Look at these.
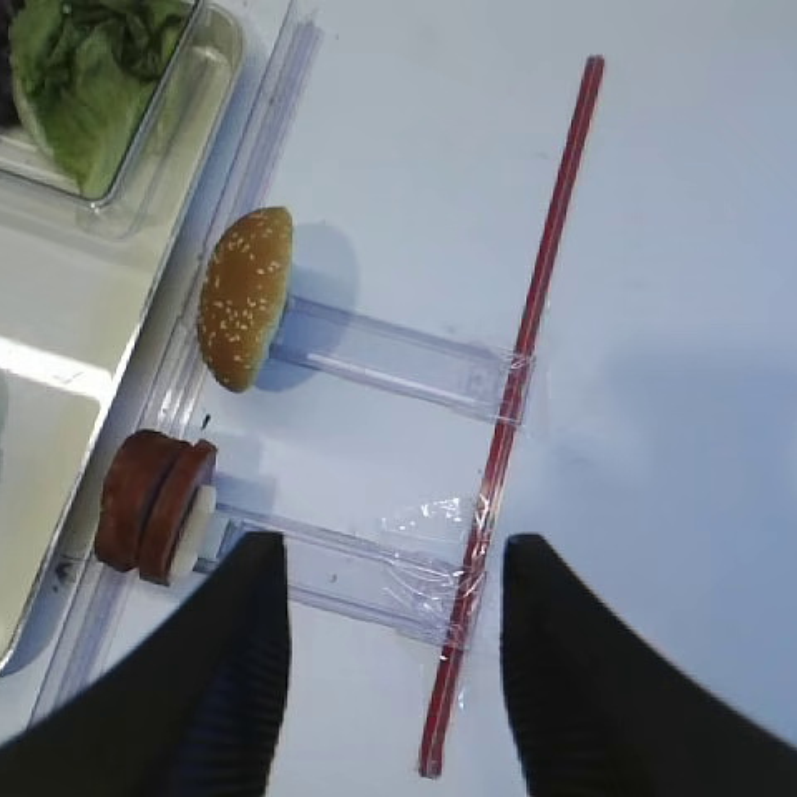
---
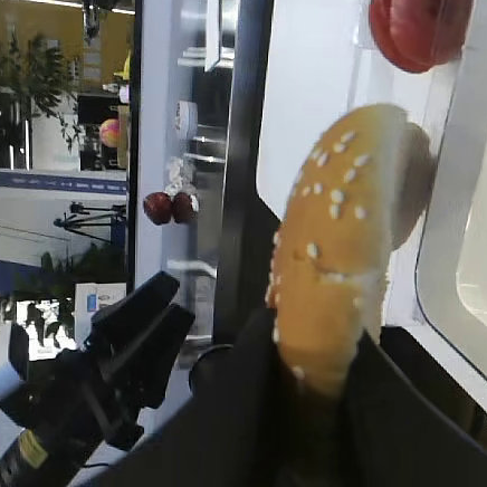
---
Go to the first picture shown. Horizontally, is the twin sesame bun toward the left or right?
left

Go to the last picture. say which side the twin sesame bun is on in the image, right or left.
right

